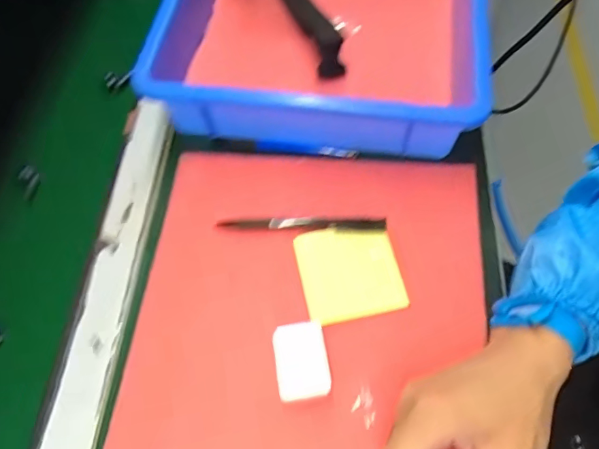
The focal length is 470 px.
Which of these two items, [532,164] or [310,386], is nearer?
[310,386]

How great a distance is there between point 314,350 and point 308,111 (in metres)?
0.19

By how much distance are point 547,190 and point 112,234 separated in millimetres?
739

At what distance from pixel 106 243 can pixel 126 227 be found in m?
0.02

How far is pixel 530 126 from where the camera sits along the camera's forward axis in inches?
31.76

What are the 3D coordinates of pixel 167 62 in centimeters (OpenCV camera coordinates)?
(-16.6, -20.4, 59.5)

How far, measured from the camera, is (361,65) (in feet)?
2.00

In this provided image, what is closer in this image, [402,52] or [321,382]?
[321,382]

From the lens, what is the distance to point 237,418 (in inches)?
13.61

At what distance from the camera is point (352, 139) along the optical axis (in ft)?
1.35

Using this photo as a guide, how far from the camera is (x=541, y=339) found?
291mm

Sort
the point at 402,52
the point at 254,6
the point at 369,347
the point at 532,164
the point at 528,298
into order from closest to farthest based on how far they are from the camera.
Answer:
the point at 528,298
the point at 369,347
the point at 254,6
the point at 402,52
the point at 532,164

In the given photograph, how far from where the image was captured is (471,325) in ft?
1.14

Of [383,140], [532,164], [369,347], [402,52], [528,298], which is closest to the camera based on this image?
[528,298]

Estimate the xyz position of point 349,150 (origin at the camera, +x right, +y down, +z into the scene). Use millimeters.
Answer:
(45, -67, 426)

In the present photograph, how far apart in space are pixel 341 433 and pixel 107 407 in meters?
0.17

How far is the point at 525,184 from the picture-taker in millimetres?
831

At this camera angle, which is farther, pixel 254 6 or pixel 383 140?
pixel 254 6

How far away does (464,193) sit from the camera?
40.5 centimetres

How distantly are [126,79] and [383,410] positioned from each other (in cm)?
40.1

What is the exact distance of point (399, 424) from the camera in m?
0.26

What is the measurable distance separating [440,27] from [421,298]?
39.8cm

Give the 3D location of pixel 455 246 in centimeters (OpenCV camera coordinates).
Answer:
(13.0, 1.8, 39.1)
